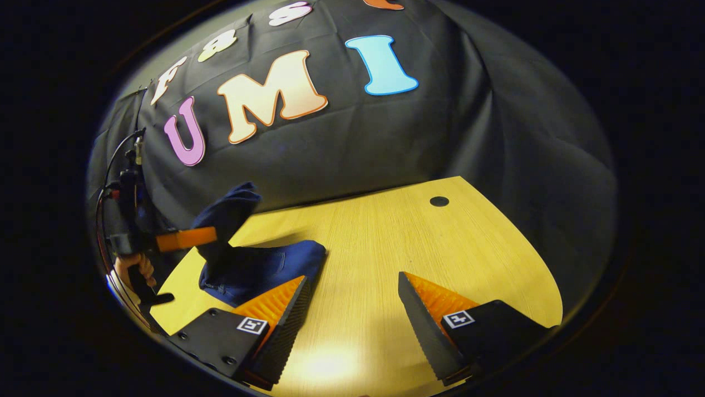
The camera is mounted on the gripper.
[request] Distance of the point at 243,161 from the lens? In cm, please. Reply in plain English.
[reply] Looks like 53.7 cm.
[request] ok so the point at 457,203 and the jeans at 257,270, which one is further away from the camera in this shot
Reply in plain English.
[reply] That would be the point at 457,203.
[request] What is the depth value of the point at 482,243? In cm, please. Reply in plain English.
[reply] Looks like 28.7 cm.
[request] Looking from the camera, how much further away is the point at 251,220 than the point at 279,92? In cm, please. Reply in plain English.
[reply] Estimated 20.8 cm.
